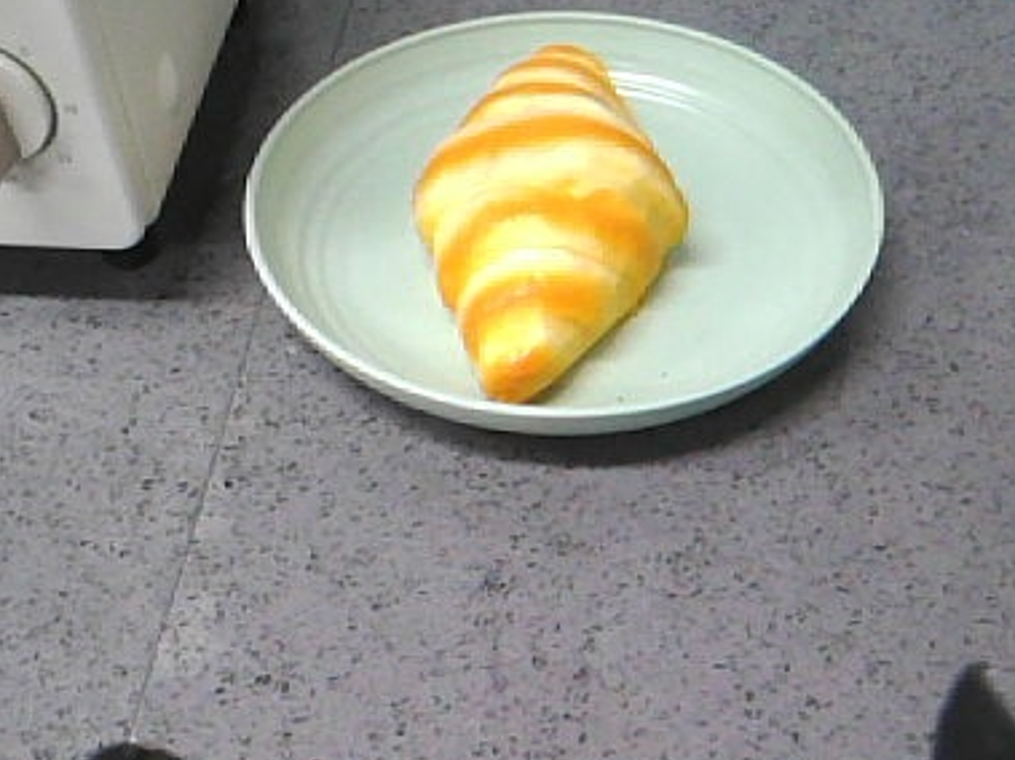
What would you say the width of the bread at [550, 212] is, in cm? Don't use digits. Seven centimetres
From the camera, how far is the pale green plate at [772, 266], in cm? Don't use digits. Forty-two centimetres
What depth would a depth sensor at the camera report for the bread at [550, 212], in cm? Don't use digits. Thirty-eight centimetres
